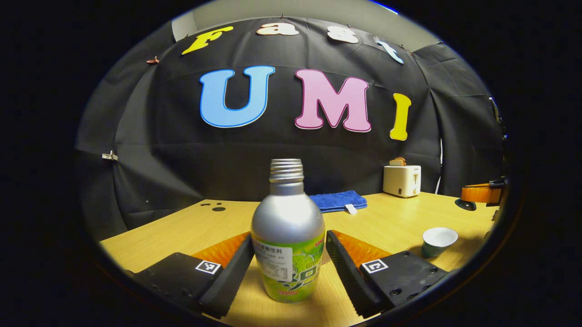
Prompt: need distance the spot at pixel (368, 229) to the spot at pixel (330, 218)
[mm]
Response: 143 millimeters

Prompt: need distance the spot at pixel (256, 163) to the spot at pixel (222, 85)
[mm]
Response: 407 millimeters

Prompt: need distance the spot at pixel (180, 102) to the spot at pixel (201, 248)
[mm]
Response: 644 millimeters

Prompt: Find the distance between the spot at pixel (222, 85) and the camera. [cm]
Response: 46.5 centimeters

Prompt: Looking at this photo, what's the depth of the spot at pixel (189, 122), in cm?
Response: 48.5 centimeters

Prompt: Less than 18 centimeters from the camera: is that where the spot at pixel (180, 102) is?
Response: No

